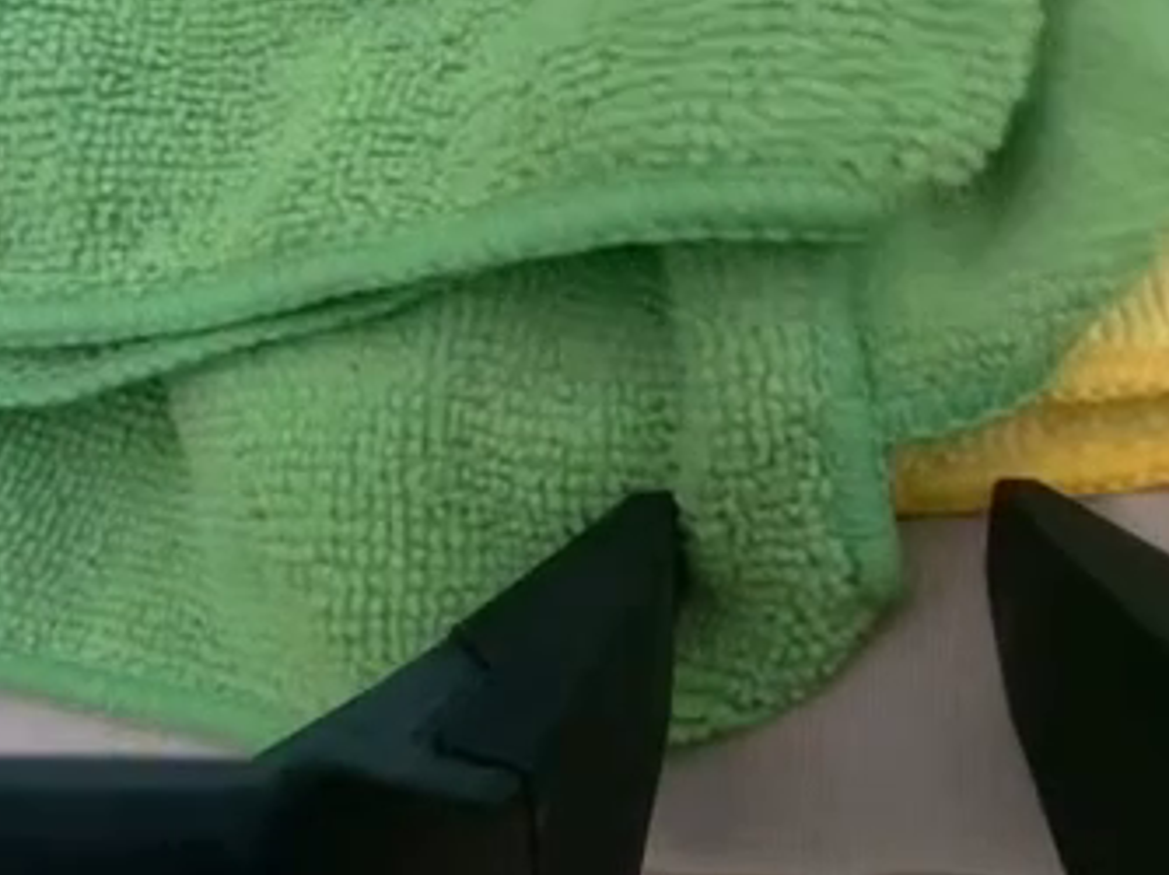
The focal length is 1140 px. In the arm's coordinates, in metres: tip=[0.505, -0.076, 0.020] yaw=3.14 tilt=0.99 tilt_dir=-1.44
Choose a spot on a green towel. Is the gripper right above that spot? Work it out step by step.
Green towel: at (778, 568)
Spot straight below the gripper: (853, 590)
Gap right in the picture ~ -0.008 m
Gap up in the picture ~ 0.002 m
Picture right, in the arm's axes = (cos(yaw), sin(yaw)) = (cos(3.14), sin(3.14)) = (-1.000, 0.002)
Picture up, in the arm's axes = (-sin(yaw), cos(yaw)) = (-0.002, -1.000)
Move = gap right * picture right + gap up * picture up = -0.008 * (-1.000, 0.002) + 0.002 * (-0.002, -1.000) = (0.008, -0.002) m
New position = tip + move = (0.505, -0.076) + (0.008, -0.002) = (0.513, -0.078) m
Length of the move = sqrt(0.008**2 + (-0.002)**2) = 0.008 m
Lined up (within 0.02 m)? 0.008 < 0.02, so yes
